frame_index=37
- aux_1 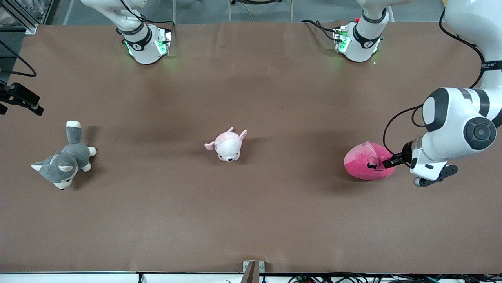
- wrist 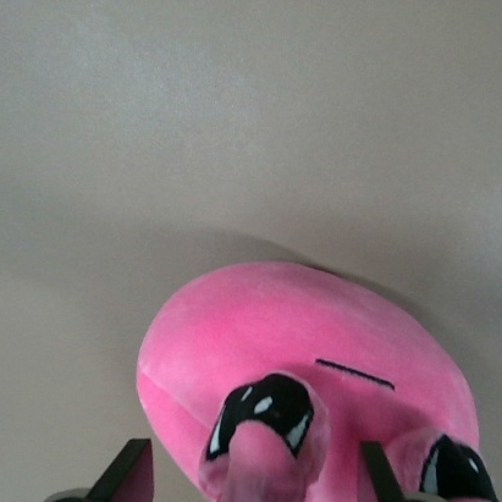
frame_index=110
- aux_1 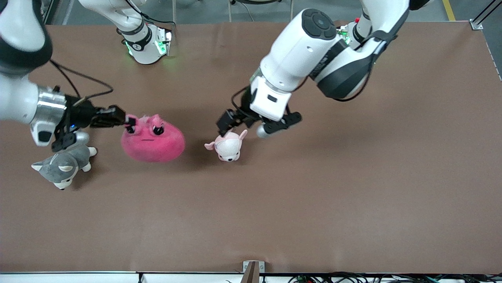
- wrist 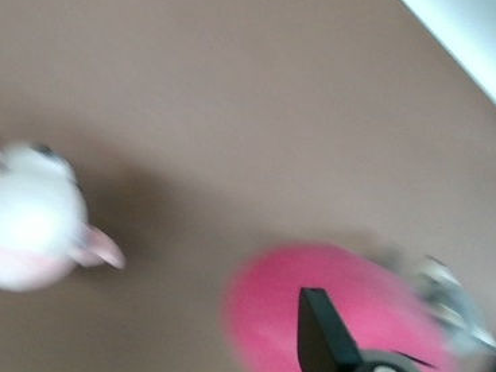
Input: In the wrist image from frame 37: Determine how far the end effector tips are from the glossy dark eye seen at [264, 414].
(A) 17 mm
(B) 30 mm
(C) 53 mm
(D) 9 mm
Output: (B)
